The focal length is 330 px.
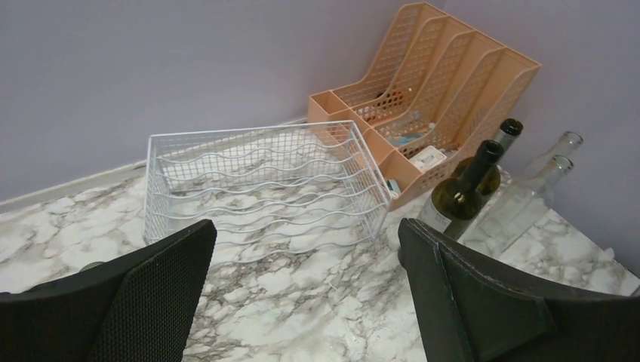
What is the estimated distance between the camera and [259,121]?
0.799m

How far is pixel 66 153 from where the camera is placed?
0.600 m

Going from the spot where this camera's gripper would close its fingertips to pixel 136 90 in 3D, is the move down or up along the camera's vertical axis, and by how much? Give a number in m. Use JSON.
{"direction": "up", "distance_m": 0.191}

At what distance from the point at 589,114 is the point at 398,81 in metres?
0.417

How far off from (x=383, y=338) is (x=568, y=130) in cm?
63.1

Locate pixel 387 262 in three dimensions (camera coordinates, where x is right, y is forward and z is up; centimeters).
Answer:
(12.2, 61.8, -14.6)

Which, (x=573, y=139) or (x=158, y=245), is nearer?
(x=158, y=245)

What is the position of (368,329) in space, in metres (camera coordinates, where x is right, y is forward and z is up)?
(0.074, 0.530, -0.235)

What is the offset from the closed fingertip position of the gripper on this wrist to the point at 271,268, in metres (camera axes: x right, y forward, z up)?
(-0.084, 0.428, -0.128)

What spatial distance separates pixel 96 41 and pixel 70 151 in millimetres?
220

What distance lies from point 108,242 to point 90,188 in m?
0.142

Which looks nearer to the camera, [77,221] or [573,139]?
[573,139]

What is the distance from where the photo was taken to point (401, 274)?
1.975ft

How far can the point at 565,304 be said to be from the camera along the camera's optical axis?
53 millimetres

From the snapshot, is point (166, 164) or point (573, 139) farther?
point (166, 164)

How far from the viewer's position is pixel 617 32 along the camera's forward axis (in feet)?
2.031

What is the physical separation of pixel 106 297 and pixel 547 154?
2.074 feet

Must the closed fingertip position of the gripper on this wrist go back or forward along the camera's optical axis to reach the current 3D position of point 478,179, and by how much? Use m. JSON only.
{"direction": "forward", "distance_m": 0.294}

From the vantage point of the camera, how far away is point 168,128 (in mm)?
680

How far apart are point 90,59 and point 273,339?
0.531 m

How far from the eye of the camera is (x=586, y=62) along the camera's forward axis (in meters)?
0.672

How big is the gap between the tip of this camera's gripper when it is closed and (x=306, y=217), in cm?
51.4

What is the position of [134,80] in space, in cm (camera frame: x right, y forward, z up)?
(-33.5, 57.7, 18.6)

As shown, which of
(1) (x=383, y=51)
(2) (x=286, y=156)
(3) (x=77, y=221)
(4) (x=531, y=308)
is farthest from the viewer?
(1) (x=383, y=51)

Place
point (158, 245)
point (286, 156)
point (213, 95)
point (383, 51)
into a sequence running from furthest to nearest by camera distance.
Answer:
point (383, 51)
point (286, 156)
point (213, 95)
point (158, 245)

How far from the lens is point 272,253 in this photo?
1.956 ft

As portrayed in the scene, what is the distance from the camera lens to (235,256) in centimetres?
58.3
